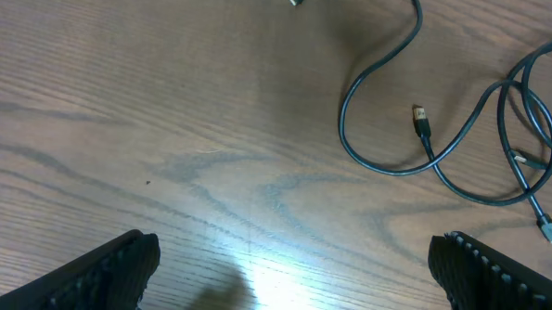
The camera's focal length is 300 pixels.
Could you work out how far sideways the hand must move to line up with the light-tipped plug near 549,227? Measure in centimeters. Estimate: 26.6cm right.
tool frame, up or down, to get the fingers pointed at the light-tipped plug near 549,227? Move down.
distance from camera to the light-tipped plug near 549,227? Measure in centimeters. Roughly 31.3cm from the viewpoint.
